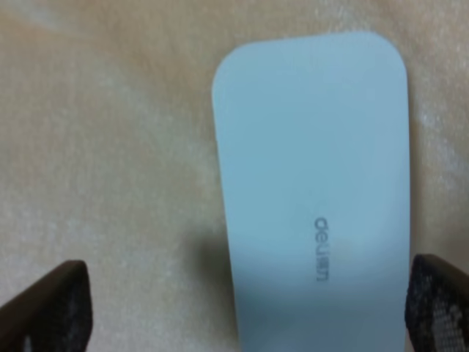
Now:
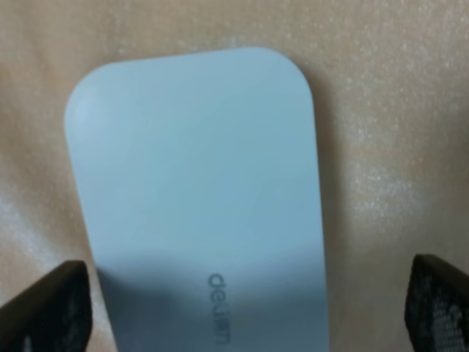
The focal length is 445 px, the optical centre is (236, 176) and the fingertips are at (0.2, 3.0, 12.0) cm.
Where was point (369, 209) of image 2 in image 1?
[436, 182]
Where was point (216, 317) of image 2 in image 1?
[318, 255]
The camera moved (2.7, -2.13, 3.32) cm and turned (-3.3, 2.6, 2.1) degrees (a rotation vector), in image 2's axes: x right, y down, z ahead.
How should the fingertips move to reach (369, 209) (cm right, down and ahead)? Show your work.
Same point in image 1: (436, 182)
Lens distortion: small
Without the rotation = (436, 182) rotated by (3.3, -2.6, -2.1) degrees = (412, 150)
Disparity in y = 150 − 209 = -59 px
Pixels from centre = 150 − 176 = -26 px
Depth = (focal length × move down − pixels from centre × move ahead) ÷ disparity = (445 × (-2.13) − (-26) × 3.32) ÷ (-59) = (-947.85 − (-86.32)) ÷ (-59) = -861.53 ÷ (-59) = 14.6 cm
Right of the camera = (x − centre x) × depth ÷ focal length = (369 − 236) × 14.6 ÷ 445 = 4.4 cm
Down from the camera = (y − centre y) × depth ÷ focal length = (209 − 176) × 14.6 ÷ 445 = 1.1 cm
Offset = (right, down, depth) − fingertips = (4.4, 1.1, 14.6) − (0.2, 3.0, 12.0) = (4.2, -1.9, 2.6) cm
Would the fingertips close on that exact spot? no
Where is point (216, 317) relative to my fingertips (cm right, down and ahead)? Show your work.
Same point in image 1: (318, 255)
Lens distortion: small
Without the rotation = (318, 255) rotated by (3.3, -2.6, -2.1) degrees = (299, 226)
Disparity in y = 226 − 317 = -91 px
Pixels from centre = 226 − 176 = 50 px
Depth = (focal length × move down − pixels from centre × move ahead) ÷ disparity = (445 × (-2.13) − 50 × 3.32) ÷ (-91) = (-947.85 − 166) ÷ (-91) = -1113.85 ÷ (-91) = 12.2 cm
Right of the camera = (x − centre x) × depth ÷ focal length = (216 − 236) × 12.2 ÷ 445 = -0.5 cm
Down from the camera = (y − centre y) × depth ÷ focal length = (317 − 176) × 12.2 ÷ 445 = 3.9 cm
Offset = (right, down, depth) − fingertips = (-0.5, 3.9, 12.2) − (0.2, 3.0, 12.0) = (-0.7, 0.9, 0.2) cm
Would the fingertips close on that exact spot? yes
